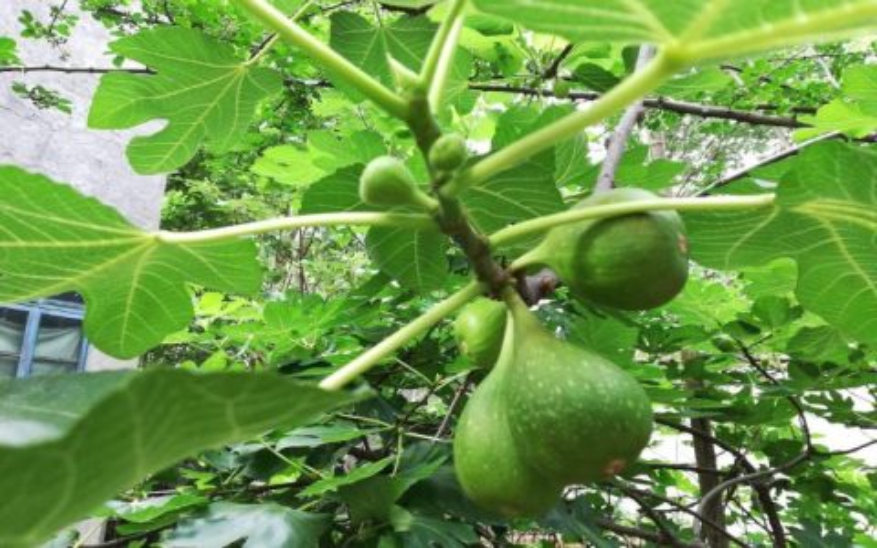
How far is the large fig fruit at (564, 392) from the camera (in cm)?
18.2
